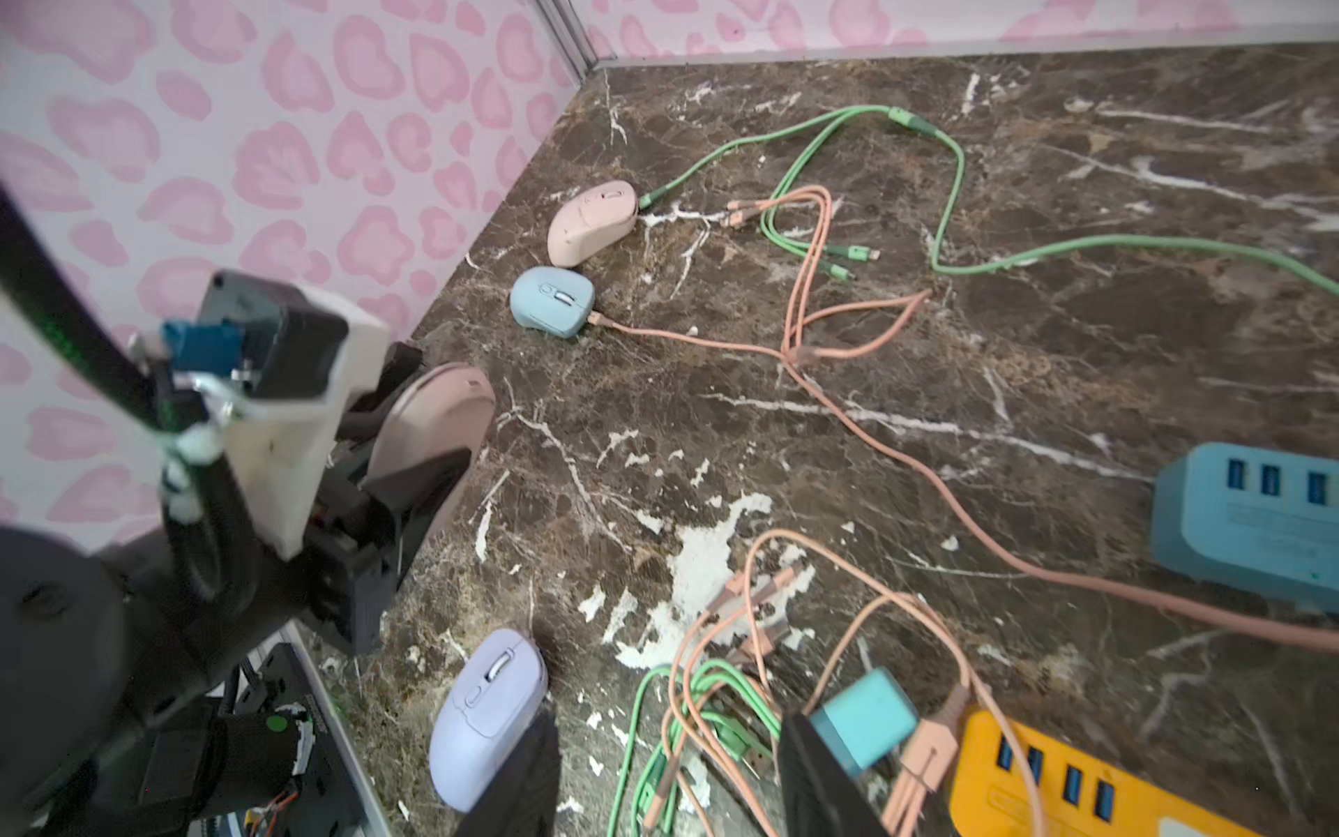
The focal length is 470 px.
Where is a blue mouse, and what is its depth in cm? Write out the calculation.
Pixel: (551, 291)
Edges: (543, 330), (560, 268)
Size in the image = √((560 − 543)² + (330 − 268)²) = 64 px
True size ≈ 5.8 cm
Distance = focal length × true size ÷ size in the image = 470 × 5.8 ÷ 64 = 42.6 cm
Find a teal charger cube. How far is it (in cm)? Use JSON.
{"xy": [862, 722], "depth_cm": 21.2}
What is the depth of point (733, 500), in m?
0.32
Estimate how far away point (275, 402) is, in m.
0.15
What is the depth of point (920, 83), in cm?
38.7
